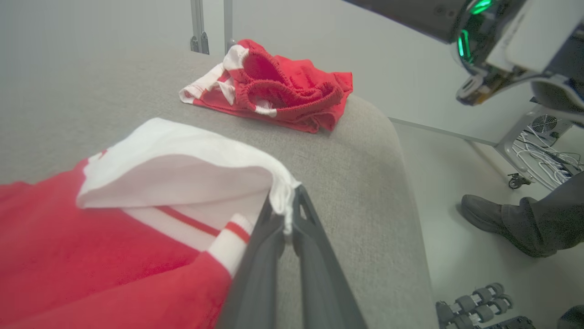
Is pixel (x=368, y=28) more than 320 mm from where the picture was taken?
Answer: Yep.
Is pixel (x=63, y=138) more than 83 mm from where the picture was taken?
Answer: Yep.
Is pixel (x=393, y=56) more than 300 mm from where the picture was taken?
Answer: Yep.
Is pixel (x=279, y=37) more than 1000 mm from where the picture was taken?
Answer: Nope.
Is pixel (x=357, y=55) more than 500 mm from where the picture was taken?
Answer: Yep.
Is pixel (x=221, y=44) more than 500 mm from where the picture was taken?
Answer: Yep.
